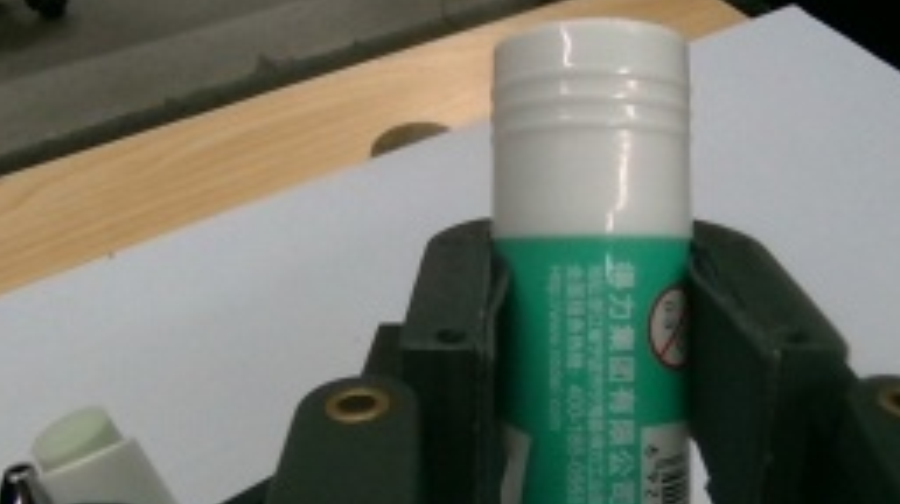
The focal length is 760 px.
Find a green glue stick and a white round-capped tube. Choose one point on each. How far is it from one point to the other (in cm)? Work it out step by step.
Green glue stick: pixel (593, 215), depth ≈ 7.8 cm
White round-capped tube: pixel (586, 75), depth ≈ 7.9 cm
Gap in the image plane ≈ 1.5 cm
Depth gap = 7.9 − 7.8 = 0.1 cm
Distance = √(gap in the image plane² + depth gap²) = √(1.5² + 0.1²) = 1.5 cm
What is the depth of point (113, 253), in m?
0.301
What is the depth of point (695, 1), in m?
0.508
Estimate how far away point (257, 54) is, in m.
1.505
